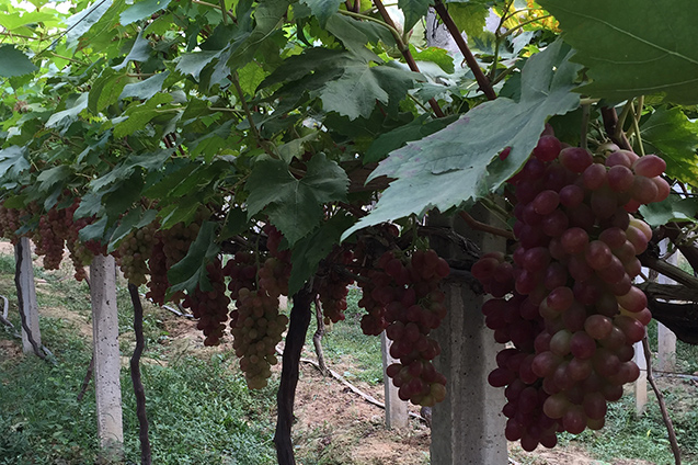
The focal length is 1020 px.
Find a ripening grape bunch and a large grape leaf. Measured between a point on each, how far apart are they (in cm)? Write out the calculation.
Ripening grape bunch: pixel (569, 286), depth ≈ 76.2 cm
Large grape leaf: pixel (476, 145), depth ≈ 70.9 cm
Gap across the image ≈ 12.8 cm
Depth gap = 76.2 - 70.9 = 5.3 cm
Distance = √(gap across the image² + depth gap²) = √(12.8² + 5.3²) = 13.9 cm
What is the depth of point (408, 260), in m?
1.008
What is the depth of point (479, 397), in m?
1.093
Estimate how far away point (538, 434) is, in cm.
79.9
